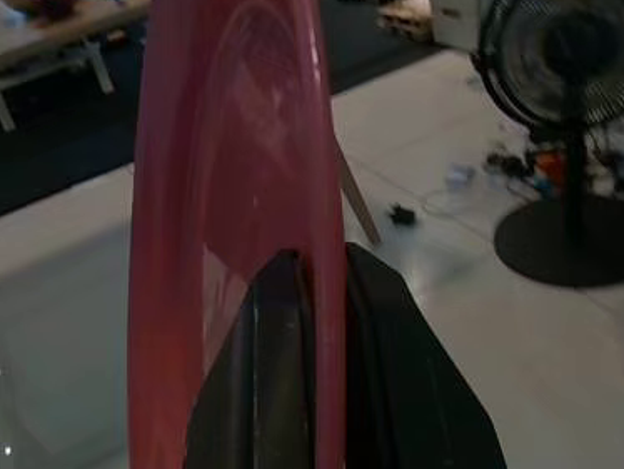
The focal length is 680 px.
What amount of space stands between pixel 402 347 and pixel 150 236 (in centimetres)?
14.2

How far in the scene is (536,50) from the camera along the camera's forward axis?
1.26m

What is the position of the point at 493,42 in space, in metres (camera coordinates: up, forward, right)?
(0.360, 1.282, 0.335)

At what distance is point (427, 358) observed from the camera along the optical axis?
0.267 feet

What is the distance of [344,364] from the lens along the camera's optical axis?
7.4 centimetres

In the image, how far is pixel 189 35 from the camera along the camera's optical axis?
17.7cm

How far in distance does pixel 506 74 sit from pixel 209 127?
121.7 centimetres

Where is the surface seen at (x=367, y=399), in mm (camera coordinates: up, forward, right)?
(-17, 74, 6)

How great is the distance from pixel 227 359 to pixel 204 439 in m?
0.01

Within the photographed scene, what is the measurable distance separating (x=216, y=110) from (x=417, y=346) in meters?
0.11

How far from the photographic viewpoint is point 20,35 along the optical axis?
110.1cm

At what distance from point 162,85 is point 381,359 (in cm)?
14.1

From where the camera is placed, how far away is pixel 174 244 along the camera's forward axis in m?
0.20

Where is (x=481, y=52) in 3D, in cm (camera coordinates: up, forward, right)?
(34.5, 129.9, 31.7)

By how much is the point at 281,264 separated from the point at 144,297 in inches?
4.98

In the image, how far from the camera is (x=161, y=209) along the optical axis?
0.671 ft

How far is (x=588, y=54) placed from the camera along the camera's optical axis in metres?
1.22

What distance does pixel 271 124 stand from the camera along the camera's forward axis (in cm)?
14.5
